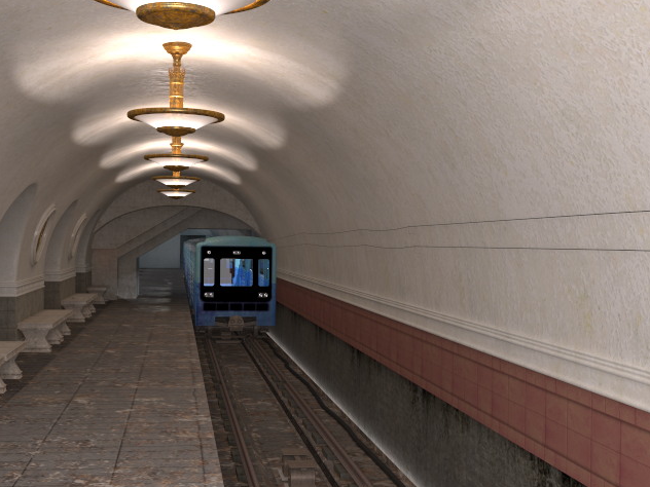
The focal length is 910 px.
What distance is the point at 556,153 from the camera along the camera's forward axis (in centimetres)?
608

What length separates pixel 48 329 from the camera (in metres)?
15.7

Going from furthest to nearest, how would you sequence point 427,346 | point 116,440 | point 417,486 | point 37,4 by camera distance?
point 417,486 > point 427,346 > point 116,440 > point 37,4

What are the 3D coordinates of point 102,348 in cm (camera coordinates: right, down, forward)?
(-403, 191, 1637)

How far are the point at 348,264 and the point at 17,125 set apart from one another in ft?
20.7

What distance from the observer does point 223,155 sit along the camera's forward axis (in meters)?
19.9

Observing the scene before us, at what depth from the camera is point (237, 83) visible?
11.3 metres

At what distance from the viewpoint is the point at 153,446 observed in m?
8.67

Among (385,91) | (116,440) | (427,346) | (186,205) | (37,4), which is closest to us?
(37,4)

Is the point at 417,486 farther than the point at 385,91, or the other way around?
the point at 417,486

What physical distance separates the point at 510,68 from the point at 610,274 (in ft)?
4.85

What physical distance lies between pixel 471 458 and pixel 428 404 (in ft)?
5.29

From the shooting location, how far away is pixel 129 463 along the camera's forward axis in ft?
26.2

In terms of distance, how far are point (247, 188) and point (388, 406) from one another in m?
12.1

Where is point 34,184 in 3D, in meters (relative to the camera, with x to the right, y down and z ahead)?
(-4.62, -0.94, 14.37)

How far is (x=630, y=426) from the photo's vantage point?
582 cm

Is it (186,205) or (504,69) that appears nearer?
(504,69)

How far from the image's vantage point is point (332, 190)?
14.0m

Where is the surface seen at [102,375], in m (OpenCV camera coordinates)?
(-3.23, 1.92, 13.14)

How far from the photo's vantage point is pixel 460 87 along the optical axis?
22.4 feet

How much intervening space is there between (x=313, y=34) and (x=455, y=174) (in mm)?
1770

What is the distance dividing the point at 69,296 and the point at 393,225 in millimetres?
14153
